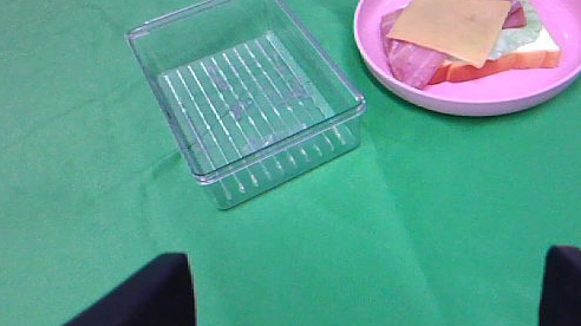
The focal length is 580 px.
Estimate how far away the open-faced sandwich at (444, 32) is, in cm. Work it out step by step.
Physical size ≈ 13.8 cm
Endpoints: (383, 42), (538, 17)
Size in pixels = √((538 − 383)² + (42 − 17)²) = 157 px
Depth = focal length × physical size / size in pixels = 580 × 13.8 / 157 = 51.0 cm
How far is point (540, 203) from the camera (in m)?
0.42
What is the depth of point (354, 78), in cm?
51.4
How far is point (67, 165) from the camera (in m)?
0.47
